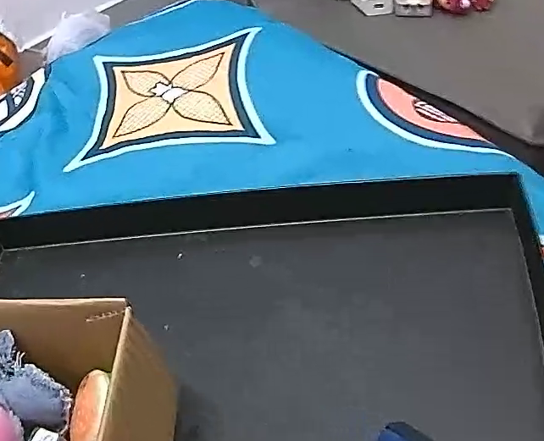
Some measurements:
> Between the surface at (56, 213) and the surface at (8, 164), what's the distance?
143 millimeters
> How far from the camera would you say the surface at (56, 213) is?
468 millimeters
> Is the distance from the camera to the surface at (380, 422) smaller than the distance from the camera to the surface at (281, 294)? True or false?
true
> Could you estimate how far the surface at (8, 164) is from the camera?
570 millimeters
